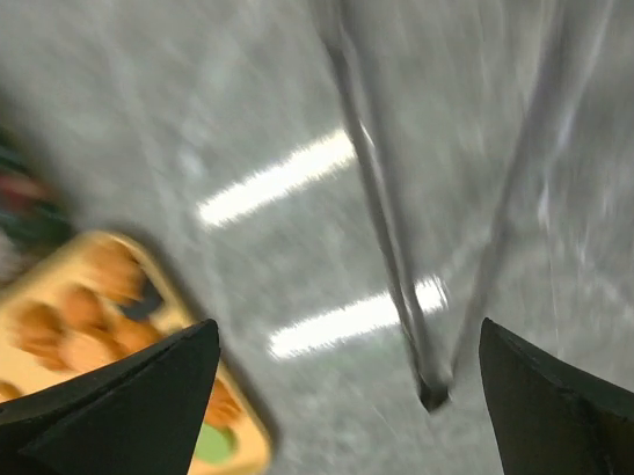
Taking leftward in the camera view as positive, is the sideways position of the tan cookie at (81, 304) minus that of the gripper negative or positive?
positive
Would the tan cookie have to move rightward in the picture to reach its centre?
yes
